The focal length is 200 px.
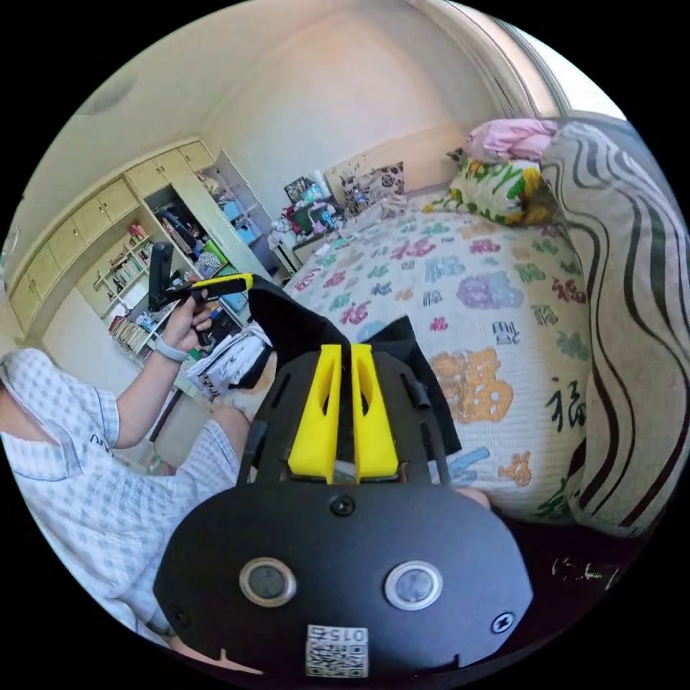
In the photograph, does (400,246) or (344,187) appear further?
(344,187)

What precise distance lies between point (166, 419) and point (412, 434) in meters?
3.48

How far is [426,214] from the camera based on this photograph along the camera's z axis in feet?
3.53

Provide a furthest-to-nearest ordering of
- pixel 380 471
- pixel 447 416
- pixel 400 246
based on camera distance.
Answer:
pixel 400 246 → pixel 447 416 → pixel 380 471

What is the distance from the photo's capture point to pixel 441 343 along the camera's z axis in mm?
442

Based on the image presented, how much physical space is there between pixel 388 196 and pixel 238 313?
94.65 inches

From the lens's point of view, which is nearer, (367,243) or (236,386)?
(236,386)

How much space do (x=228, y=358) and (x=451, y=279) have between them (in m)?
0.83

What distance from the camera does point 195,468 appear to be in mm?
364

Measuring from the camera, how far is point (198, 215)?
74.36 inches

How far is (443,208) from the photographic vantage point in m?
1.00

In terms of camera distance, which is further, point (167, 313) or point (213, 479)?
point (167, 313)

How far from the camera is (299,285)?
1154 millimetres

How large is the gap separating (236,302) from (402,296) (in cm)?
275.0

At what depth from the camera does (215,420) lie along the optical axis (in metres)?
0.54

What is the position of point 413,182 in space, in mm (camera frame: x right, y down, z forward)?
(706, -1661, 1525)

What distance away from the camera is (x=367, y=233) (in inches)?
51.25

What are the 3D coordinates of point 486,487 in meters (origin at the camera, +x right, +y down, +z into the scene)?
(0.231, 0.220, 0.227)

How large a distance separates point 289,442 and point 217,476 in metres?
0.48

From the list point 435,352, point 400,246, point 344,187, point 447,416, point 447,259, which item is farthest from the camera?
point 344,187

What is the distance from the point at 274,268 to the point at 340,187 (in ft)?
6.00

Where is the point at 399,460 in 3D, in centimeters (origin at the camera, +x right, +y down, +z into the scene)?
(1.9, 3.7, 6.0)

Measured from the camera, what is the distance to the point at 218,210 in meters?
2.11
